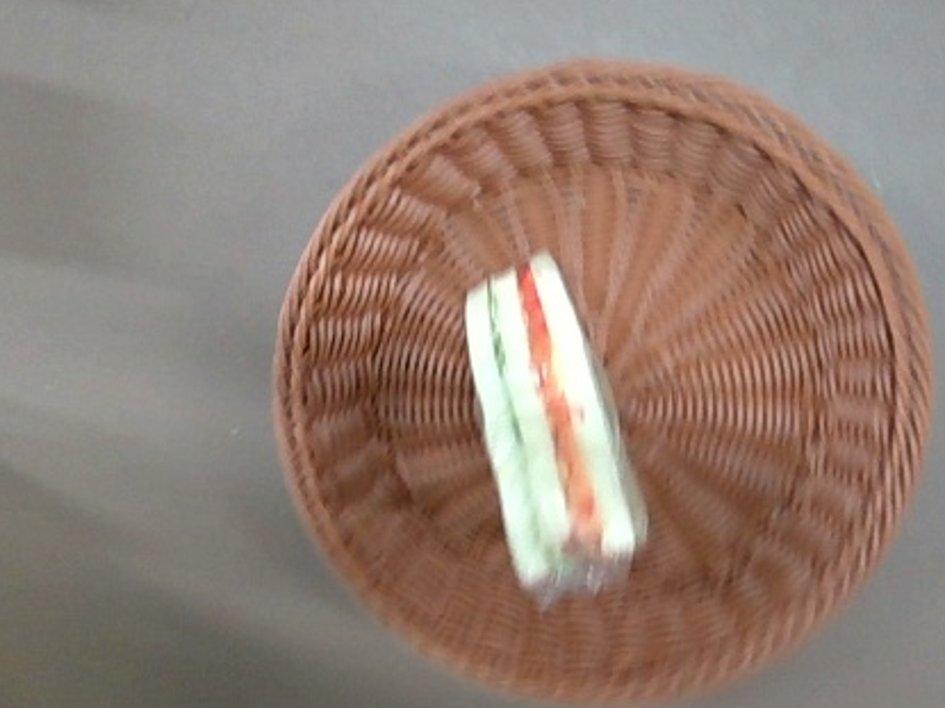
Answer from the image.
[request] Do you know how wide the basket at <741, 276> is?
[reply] 28.9 cm
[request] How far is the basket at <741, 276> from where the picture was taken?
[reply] 41.2 cm
